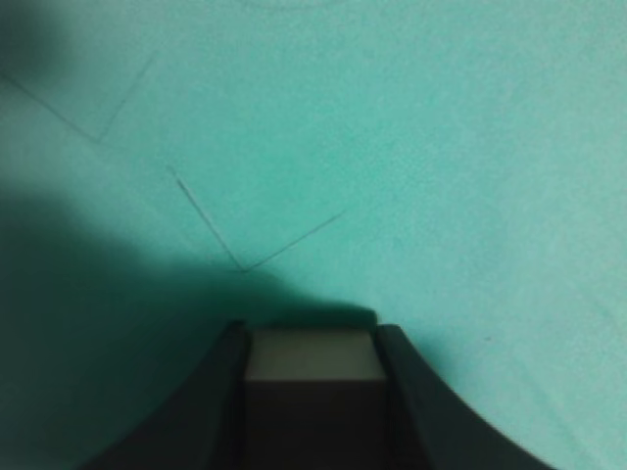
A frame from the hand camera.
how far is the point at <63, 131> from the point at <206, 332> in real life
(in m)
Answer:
0.062 metres
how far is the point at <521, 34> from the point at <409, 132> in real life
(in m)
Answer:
0.033 metres
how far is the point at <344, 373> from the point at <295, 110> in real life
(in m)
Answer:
0.061 metres
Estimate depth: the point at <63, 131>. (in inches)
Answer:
4.6 inches
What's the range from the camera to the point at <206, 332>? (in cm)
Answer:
13.0 centimetres
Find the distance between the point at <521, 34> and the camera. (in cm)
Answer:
11.0 centimetres
